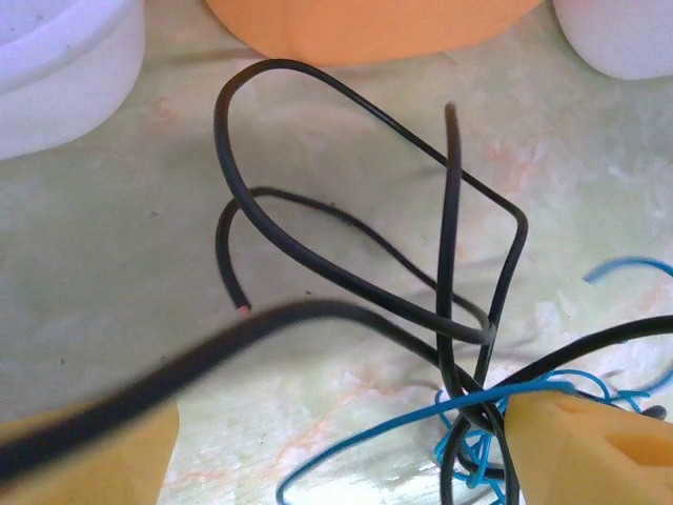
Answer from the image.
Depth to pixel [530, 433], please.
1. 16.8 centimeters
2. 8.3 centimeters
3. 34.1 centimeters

2

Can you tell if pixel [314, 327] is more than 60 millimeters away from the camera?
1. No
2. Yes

2

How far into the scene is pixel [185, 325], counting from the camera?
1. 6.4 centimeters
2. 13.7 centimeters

2

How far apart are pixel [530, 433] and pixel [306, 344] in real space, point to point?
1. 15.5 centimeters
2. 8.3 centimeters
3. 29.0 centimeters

2

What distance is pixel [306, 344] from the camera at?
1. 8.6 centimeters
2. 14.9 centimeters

2

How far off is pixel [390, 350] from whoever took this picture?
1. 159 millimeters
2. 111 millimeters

1

